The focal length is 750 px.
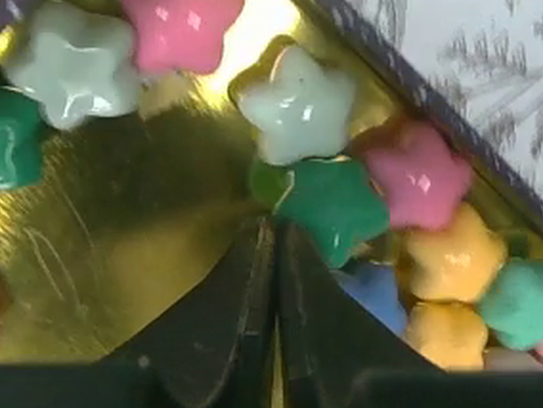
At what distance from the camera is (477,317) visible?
0.18 m

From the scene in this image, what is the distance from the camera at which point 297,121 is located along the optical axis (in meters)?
0.15

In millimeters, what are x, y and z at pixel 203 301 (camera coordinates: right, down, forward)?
(-9, 13, 100)

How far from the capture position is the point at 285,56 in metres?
0.15

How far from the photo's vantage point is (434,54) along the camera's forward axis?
0.16 metres

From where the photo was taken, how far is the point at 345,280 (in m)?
0.16

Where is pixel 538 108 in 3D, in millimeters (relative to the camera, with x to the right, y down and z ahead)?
(63, -23, 176)

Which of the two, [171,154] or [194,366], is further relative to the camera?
[171,154]

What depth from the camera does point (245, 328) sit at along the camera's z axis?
93 millimetres

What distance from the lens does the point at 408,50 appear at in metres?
0.16

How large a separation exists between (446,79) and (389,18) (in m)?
0.02

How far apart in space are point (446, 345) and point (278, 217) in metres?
0.05

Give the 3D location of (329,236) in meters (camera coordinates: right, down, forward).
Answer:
(0.012, 0.006, 0.154)

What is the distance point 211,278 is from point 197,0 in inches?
2.30

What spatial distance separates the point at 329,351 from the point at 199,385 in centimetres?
1.8

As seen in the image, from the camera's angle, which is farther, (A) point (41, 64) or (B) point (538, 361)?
(B) point (538, 361)

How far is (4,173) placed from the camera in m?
0.14

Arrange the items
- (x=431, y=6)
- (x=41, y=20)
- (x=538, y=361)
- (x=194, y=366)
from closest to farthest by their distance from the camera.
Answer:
(x=194, y=366)
(x=41, y=20)
(x=431, y=6)
(x=538, y=361)

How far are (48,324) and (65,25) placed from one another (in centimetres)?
6.7

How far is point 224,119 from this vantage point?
158mm

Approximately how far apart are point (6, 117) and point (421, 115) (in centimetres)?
8.7

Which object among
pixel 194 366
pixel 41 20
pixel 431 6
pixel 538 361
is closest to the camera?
pixel 194 366

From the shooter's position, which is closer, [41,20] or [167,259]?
[41,20]
